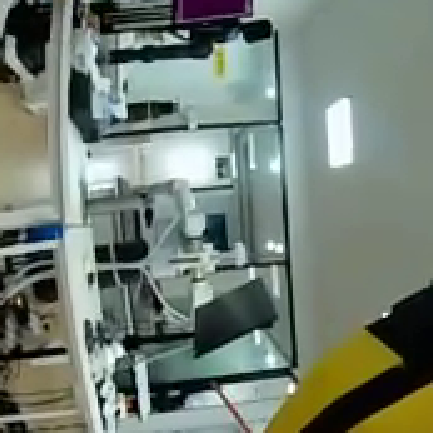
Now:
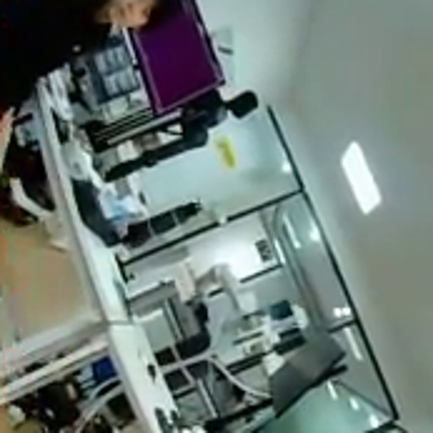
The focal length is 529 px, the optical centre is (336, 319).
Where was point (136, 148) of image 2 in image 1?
[138, 40]
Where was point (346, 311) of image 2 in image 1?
[279, 249]
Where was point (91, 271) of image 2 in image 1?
[62, 165]
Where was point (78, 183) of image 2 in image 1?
[77, 75]
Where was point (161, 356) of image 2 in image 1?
[98, 255]
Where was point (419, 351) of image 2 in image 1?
[338, 314]
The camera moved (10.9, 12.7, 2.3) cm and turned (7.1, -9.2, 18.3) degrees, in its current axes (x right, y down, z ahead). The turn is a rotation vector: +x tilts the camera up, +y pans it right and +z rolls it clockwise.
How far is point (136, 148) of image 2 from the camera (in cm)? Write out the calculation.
Match in image 1: (138, 40)
Lens distortion: too large to triangulate
Estimated depth ≈ 315.2 cm
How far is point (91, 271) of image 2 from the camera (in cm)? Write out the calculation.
Match in image 1: (62, 165)
Lens distortion: too large to triangulate
Estimated depth ≈ 163.9 cm
